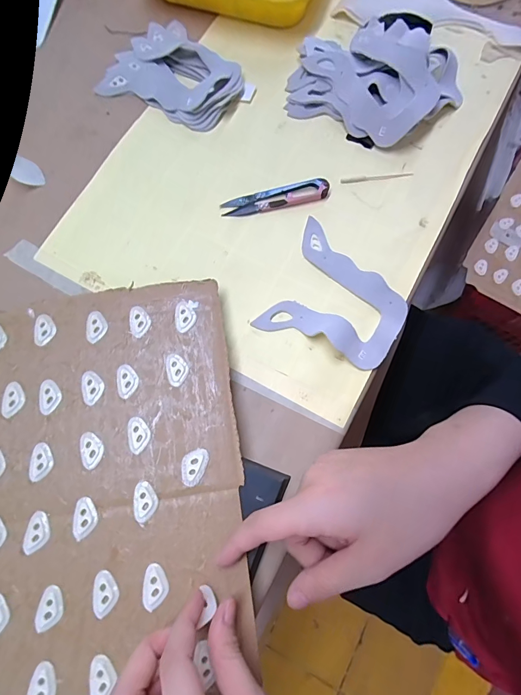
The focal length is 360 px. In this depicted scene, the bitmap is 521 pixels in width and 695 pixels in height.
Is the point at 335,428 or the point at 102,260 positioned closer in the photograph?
the point at 335,428

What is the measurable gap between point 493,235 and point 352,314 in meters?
0.390

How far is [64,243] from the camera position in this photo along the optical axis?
0.335 m

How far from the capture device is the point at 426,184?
336 mm

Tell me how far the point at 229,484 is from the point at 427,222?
0.923 feet

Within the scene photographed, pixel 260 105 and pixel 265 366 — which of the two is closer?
pixel 265 366

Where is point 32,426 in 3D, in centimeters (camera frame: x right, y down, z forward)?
(-16.9, 5.8, 26.7)

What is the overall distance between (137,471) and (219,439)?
6.2cm

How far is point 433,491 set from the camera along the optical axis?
20.4cm

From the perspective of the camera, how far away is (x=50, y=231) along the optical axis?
0.339 metres

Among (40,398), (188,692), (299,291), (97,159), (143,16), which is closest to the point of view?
(188,692)

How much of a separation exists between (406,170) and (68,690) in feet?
1.562

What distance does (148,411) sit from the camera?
0.882 ft

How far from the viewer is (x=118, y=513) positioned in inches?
9.88

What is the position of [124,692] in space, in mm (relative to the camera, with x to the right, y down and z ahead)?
(-68, 172, 179)

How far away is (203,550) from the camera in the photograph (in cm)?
24.3

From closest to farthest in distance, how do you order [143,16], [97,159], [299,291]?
[299,291], [97,159], [143,16]

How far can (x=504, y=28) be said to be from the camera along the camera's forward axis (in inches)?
15.04

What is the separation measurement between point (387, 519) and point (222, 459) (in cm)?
11.5

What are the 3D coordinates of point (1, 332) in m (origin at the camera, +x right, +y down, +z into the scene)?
(-0.205, -0.012, 0.285)

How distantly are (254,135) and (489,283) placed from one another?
1.322ft

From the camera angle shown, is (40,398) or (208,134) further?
(208,134)

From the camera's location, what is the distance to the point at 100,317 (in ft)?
0.942
